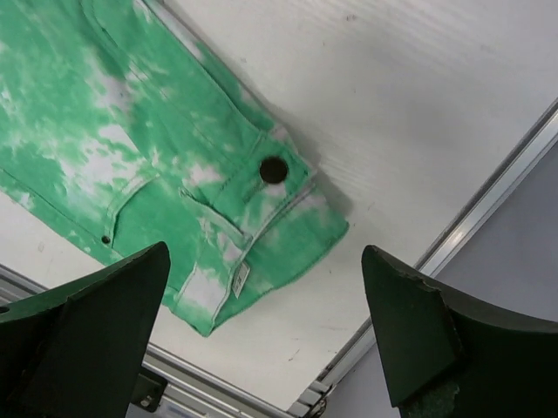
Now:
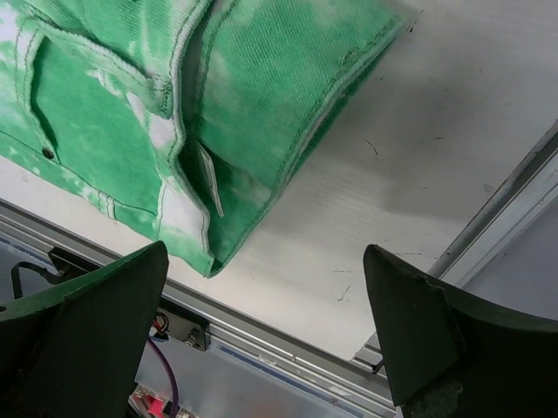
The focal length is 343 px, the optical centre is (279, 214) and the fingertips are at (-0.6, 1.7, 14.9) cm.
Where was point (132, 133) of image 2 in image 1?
[181, 239]
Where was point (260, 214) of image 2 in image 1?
[258, 297]
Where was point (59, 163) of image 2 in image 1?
[111, 247]
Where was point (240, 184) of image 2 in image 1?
[251, 280]
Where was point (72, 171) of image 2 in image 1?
[121, 255]
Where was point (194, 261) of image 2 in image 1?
[199, 325]
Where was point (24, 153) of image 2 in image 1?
[83, 236]
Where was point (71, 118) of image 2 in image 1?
[142, 224]
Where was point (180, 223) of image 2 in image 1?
[197, 297]
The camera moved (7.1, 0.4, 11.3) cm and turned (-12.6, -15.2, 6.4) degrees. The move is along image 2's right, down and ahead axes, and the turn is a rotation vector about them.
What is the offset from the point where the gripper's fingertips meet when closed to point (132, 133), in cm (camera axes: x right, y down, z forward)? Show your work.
In image 1: (181, 239)
Lens distortion: small
Without the rotation = (181, 239) rotated by (12.6, 15.2, -6.4) degrees = (274, 169)
Parallax in x = 274 - 132 = 142 px
Pixels from centre = 274 - 279 = -5 px
Depth = (focal length * move right - pixels from centre * move ahead) / parallax = (343 * 7.1 - (-5) * 11.3) / 142 = (2435.3 - (-56.5)) / 142 = 2491.8 / 142 = 17.5 cm
Right of the camera = (x - centre x) * depth / focal length = (132 - 279) * 17.5 / 343 = -7.5 cm
Down from the camera = (y - centre y) * depth / focal length = (133 - 214) * 17.5 / 343 = -4.1 cm
From the fingertips = (right, down, depth) - fingertips = (-7.5, -4.1, 17.5) - (-0.6, 1.7, 14.9) = (-6.9, -5.8, 2.6) cm
Is that point where the fingertips would close? no
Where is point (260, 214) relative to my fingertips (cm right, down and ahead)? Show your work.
In image 1: (258, 297)
Lens distortion: small
Without the rotation = (258, 297) rotated by (12.6, 15.2, -6.4) degrees = (355, 217)
Parallax in x = 355 - 260 = 95 px
Pixels from centre = 355 - 279 = 76 px
Depth = (focal length * move right - pixels from centre * move ahead) / parallax = (343 * 7.1 - 76 * 11.3) / 95 = (2435.3 - 858.8) / 95 = 1576.5 / 95 = 16.6 cm
Right of the camera = (x - centre x) * depth / focal length = (260 - 279) * 16.6 / 343 = -0.9 cm
Down from the camera = (y - centre y) * depth / focal length = (214 - 214) * 16.6 / 343 = 0.0 cm
From the fingertips = (right, down, depth) - fingertips = (-0.9, 0.0, 16.6) - (-0.6, 1.7, 14.9) = (-0.3, -1.7, 1.7) cm
Is that point where the fingertips would close? no
